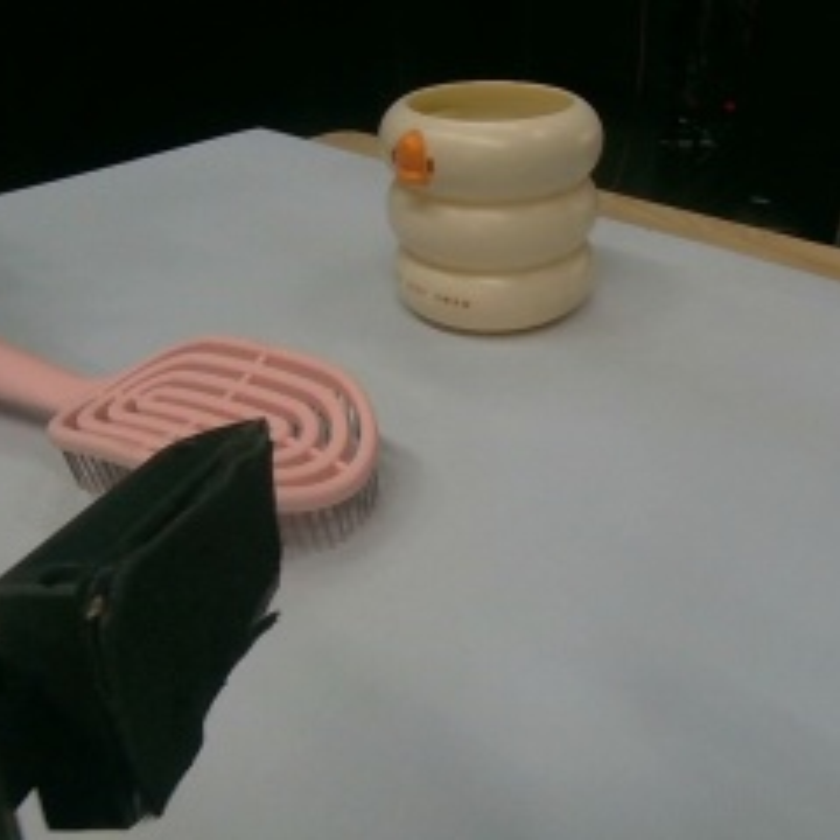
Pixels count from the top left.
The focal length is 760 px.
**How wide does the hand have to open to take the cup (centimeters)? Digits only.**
9.3

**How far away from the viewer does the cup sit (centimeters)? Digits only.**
32.4

